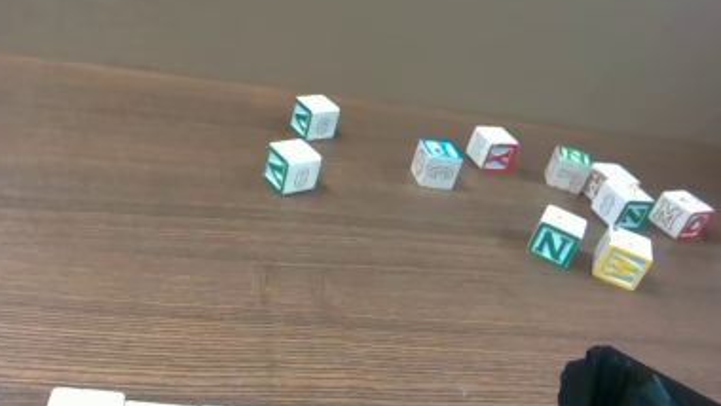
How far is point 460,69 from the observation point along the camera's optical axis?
65.8 cm

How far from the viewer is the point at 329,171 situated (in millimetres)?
500

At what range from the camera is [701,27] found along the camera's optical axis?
0.692 meters

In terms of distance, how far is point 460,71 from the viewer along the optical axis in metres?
0.659

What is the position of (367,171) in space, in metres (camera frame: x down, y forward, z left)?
(-0.027, 0.517, -0.004)

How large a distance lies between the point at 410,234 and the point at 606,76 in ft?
1.225

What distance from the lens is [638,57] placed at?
69.8 cm

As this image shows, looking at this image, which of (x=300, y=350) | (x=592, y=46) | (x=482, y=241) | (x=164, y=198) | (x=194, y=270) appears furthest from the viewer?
(x=592, y=46)

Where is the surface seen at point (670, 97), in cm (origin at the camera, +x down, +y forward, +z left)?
(-12.1, 74.0, -35.0)

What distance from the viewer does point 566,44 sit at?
0.668 m

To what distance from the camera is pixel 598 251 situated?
18.86 inches

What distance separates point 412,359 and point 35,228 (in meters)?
0.234

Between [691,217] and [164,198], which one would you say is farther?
[691,217]

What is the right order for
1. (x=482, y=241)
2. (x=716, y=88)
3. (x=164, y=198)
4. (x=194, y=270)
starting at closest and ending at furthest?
1. (x=194, y=270)
2. (x=164, y=198)
3. (x=482, y=241)
4. (x=716, y=88)

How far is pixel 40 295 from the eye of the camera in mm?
312

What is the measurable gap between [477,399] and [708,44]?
0.555 metres

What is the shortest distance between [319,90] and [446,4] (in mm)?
152

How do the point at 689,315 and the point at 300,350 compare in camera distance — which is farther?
the point at 689,315

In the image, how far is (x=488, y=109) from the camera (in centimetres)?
69.5

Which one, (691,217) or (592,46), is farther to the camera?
(592,46)

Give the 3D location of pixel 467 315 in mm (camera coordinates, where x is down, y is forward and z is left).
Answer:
(69, 397, -65)

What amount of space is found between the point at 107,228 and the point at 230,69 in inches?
10.85

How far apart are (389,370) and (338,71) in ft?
1.204
